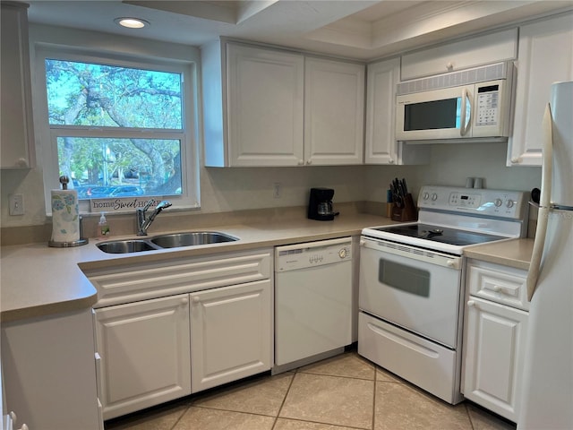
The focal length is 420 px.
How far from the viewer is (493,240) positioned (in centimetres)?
249

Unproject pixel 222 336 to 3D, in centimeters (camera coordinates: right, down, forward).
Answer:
(-36, 69, 238)

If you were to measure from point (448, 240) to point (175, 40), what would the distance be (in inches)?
82.8

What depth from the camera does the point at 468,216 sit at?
2.79 meters

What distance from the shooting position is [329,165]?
3.22 metres

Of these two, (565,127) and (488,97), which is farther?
(488,97)

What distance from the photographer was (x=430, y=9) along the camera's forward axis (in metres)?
2.47

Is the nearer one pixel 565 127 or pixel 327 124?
pixel 565 127

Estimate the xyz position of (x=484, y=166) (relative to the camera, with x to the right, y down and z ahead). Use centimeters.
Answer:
(132, -32, 278)

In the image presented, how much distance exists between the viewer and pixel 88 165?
2582 millimetres

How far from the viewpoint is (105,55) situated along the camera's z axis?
256 cm

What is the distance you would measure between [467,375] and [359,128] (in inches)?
73.2

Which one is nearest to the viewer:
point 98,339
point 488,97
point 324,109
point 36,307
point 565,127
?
point 36,307

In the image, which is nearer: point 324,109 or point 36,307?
point 36,307

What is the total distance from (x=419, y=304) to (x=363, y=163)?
1.25m

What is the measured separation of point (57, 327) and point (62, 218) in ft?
3.45

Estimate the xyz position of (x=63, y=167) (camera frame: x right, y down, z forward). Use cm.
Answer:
(-134, -29, 250)

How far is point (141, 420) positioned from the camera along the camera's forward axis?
2.23m

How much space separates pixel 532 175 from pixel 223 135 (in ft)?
6.24

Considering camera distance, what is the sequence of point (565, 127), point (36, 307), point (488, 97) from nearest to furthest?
1. point (36, 307)
2. point (565, 127)
3. point (488, 97)

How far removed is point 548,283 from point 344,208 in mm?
1994

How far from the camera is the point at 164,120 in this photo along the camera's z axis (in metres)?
2.82

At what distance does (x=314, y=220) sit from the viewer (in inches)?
126
